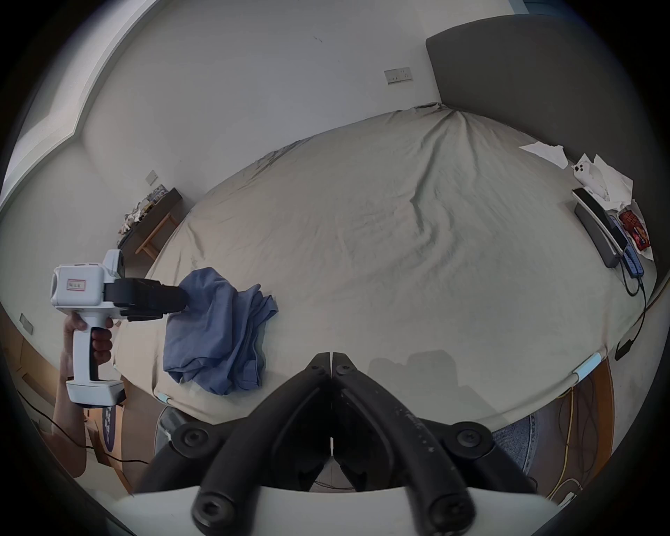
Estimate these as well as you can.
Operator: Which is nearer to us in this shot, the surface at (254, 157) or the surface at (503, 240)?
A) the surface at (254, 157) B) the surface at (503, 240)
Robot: B
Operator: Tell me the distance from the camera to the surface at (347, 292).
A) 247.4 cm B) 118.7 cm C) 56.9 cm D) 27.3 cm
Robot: D
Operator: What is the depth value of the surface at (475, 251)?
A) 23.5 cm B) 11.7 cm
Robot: A
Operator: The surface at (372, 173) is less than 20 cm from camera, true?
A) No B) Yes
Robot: A
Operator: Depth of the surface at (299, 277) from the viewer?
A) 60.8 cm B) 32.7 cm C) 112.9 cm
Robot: B
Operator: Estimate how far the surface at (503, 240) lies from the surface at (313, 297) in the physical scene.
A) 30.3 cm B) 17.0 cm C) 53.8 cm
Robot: A
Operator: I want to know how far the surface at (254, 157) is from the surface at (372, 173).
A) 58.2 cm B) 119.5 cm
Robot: B
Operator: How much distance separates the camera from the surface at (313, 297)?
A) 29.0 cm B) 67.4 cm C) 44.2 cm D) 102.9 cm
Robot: A
